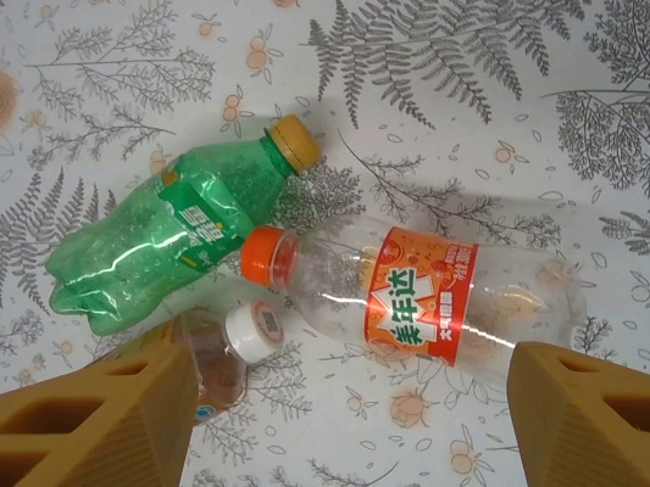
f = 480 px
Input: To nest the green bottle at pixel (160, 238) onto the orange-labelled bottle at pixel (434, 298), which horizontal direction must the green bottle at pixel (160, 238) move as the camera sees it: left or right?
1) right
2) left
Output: 1)
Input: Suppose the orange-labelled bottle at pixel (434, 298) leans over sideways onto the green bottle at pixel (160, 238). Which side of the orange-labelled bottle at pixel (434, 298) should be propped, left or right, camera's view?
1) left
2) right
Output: 1)
